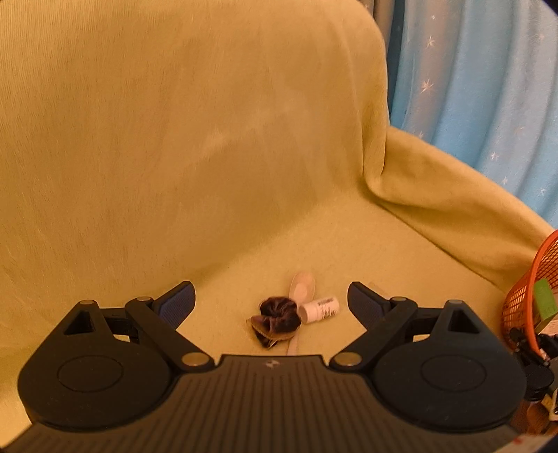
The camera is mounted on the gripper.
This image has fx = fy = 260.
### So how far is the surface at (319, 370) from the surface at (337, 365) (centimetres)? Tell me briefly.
Straight line: 0.5 centimeters.

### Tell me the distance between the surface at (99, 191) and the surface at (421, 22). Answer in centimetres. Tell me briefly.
They're about 68.0 centimeters apart.

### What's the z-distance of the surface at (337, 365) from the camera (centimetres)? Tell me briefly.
That's 5.8 centimeters.

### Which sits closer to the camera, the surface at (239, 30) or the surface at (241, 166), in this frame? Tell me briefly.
The surface at (239, 30) is closer to the camera.

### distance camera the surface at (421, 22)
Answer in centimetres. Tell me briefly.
Roughly 38.8 centimeters from the viewpoint.

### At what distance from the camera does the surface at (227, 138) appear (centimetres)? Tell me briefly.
The depth is 25.1 centimeters.

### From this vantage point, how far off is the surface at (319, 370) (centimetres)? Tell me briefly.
The camera is 5.6 centimeters from the surface at (319, 370).

